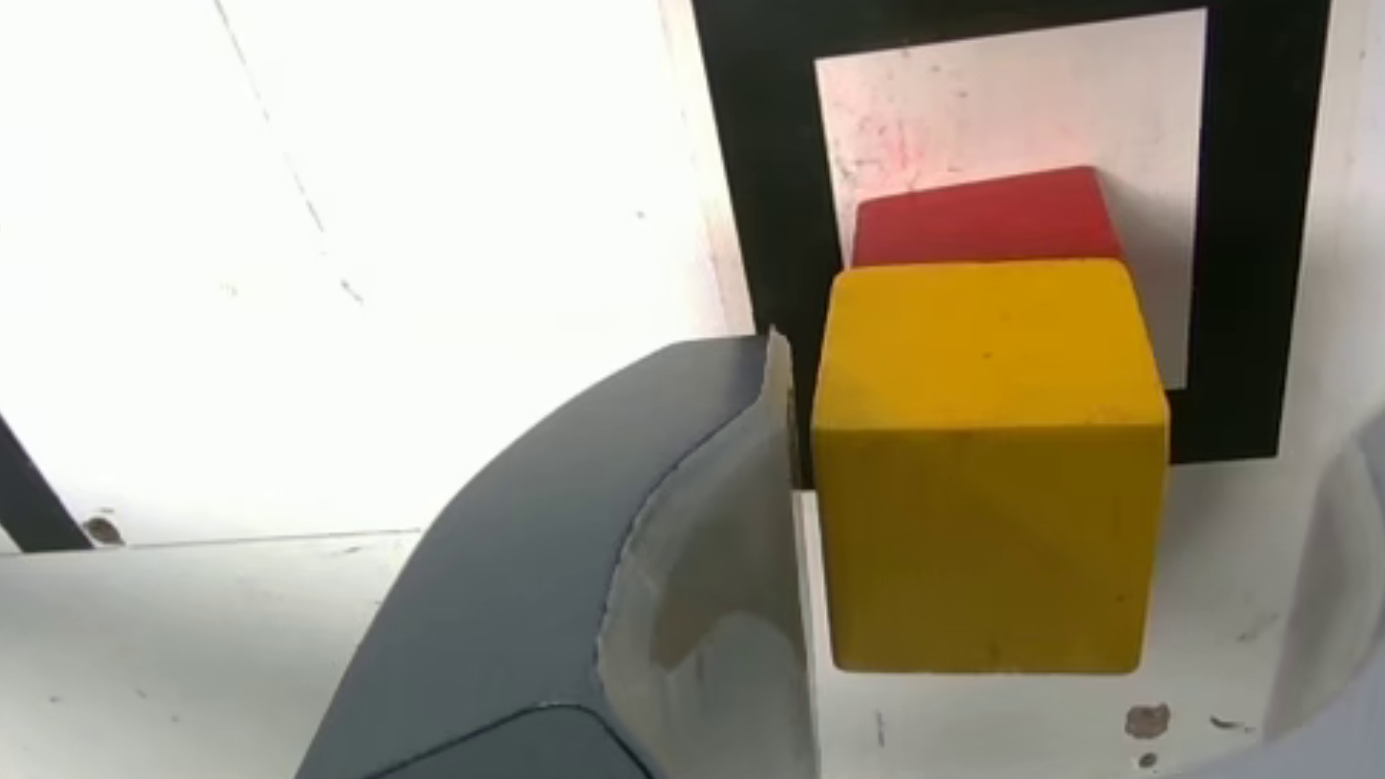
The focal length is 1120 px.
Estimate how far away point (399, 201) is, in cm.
20.3
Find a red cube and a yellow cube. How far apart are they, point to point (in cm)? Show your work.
Red cube: at (985, 219), depth ≈ 18.1 cm
Yellow cube: at (985, 468), depth ≈ 12.3 cm
Difference in the image plane ≈ 4.1 cm
Depth difference = 18.1 - 12.3 = 5.8 cm
Straight-line distance = √(difference in the image plane² + depth difference²) = √(4.1² + 5.8²) = 7.1 cm
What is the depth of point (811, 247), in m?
0.202
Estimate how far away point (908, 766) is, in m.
0.284
